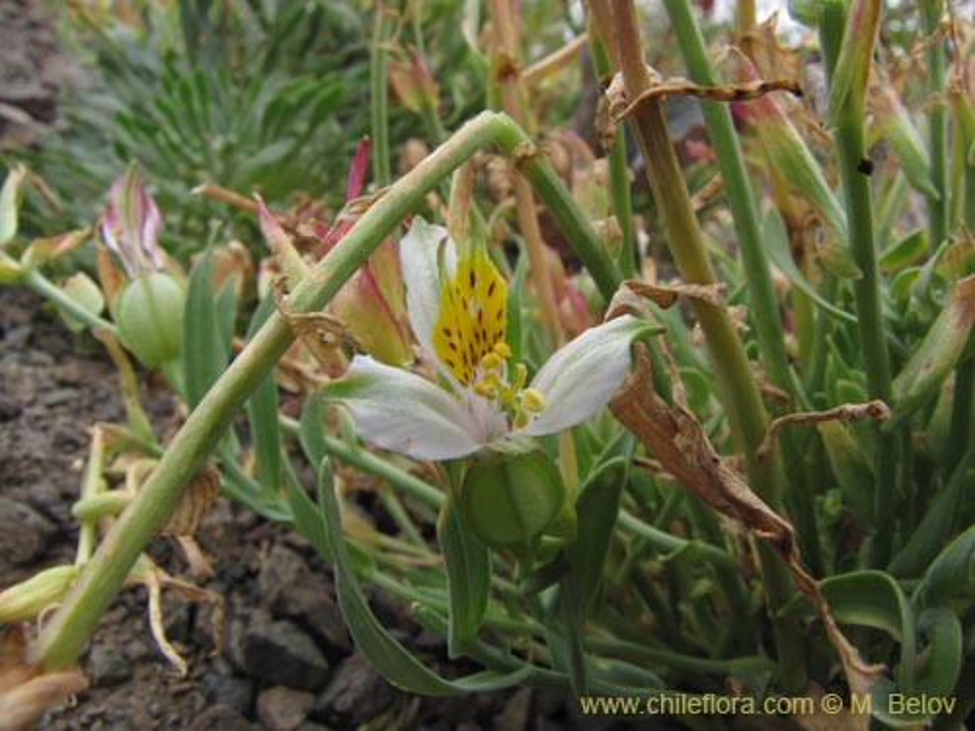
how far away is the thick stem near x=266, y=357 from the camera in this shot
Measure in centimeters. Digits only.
16.3
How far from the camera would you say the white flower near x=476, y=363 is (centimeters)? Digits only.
18.1
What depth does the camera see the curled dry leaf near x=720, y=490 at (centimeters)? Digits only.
18.0
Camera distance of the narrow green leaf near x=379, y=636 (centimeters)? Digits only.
18.8
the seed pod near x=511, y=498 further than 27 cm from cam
No.
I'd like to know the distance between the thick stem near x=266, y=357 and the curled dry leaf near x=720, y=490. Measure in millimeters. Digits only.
58
